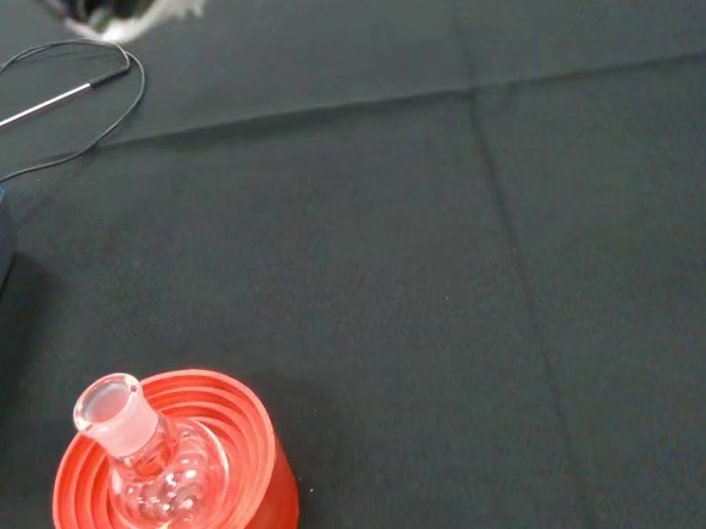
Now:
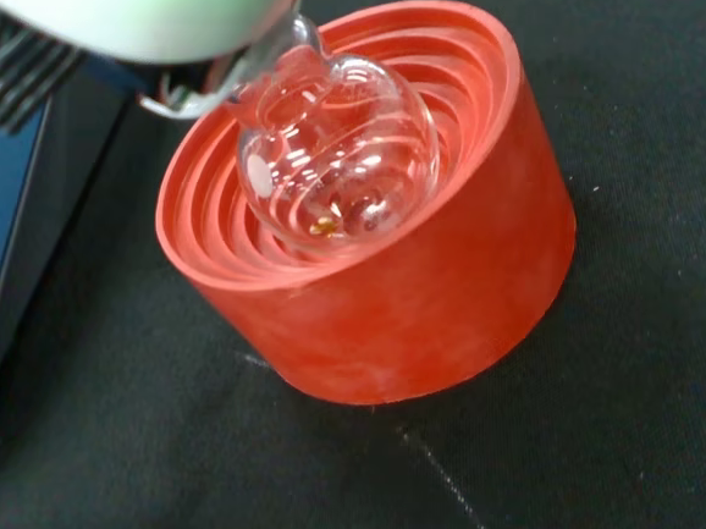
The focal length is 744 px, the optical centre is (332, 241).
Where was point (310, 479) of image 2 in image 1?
out of view
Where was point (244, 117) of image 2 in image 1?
[123, 471]
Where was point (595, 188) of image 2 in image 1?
[311, 489]
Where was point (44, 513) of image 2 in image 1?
out of view
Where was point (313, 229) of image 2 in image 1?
[151, 522]
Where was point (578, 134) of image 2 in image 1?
[308, 444]
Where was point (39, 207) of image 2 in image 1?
out of view
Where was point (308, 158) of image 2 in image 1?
[154, 484]
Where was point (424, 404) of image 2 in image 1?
out of view
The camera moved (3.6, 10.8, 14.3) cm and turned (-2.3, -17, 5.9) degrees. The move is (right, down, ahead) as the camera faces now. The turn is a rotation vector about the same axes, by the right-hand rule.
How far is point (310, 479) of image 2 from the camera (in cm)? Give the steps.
In image 1: out of view, so can't triangulate
Depth by eye ≈ 17.4 cm
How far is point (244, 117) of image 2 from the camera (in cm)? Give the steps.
In image 1: (123, 471)
Lens distortion: small
Corrected for the turn = (123, 471) rotated by (2.3, 17, -5.9) degrees = (372, 440)
Disparity in y = 440 - 117 = 323 px
Pixels from centre = 440 - 241 = 199 px
Depth = (focal length × move down - pixels from centre × move ahead) / disparity = (744 × 10.8 - 199 × 14.3) / 323 = (8035.2 - 2845.7) / 323 = 5189.5 / 323 = 16.1 cm
